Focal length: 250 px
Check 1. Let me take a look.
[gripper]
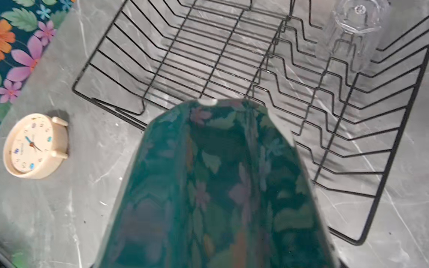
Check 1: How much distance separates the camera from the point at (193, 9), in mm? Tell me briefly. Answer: Estimated at 537 mm.
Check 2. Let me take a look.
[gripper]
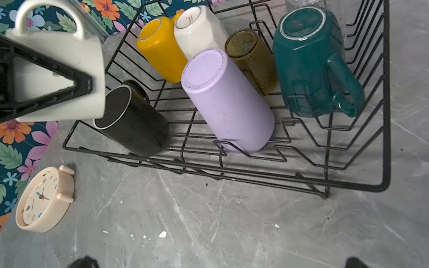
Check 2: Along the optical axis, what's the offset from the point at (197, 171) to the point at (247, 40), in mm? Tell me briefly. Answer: I'd say -71 mm.
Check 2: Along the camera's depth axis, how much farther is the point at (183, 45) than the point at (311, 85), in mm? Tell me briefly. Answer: 101 mm, approximately.
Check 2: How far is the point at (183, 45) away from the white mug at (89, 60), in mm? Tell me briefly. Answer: Best guess: 176 mm.
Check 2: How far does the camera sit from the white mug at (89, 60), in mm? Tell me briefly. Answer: Somewhere near 238 mm.
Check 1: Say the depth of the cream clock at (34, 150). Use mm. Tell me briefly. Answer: Depth: 513 mm.
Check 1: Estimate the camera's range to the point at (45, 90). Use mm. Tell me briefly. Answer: Close to 593 mm.
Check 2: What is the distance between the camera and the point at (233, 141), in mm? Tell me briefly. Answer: About 330 mm from the camera.
